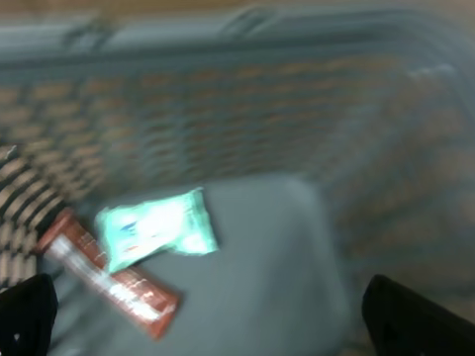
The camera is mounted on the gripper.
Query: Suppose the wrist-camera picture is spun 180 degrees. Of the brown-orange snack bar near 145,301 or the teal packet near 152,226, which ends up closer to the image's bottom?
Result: The teal packet.
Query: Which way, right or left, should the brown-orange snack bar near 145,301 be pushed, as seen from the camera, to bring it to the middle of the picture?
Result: Right.
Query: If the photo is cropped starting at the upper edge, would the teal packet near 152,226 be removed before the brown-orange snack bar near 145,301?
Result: Yes.
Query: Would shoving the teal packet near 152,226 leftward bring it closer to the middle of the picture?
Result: No.
